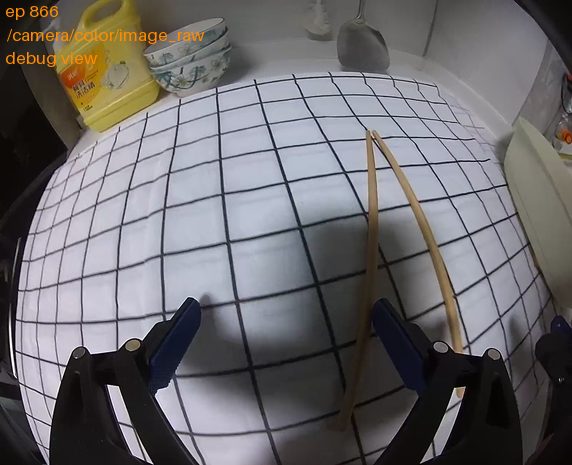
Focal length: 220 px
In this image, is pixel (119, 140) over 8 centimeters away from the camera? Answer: Yep.
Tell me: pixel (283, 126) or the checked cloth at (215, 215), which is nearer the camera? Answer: The checked cloth at (215, 215).
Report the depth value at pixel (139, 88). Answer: Approximately 20.4 centimeters.
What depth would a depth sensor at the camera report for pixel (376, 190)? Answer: Approximately 15.5 centimeters.
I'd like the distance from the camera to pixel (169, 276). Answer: Approximately 12.6 centimeters.
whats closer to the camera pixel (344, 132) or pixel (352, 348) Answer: Pixel (352, 348).
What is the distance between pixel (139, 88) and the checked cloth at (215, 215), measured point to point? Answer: Approximately 26.2 centimeters.
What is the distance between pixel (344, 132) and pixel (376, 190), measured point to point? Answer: Approximately 7.3 centimeters.
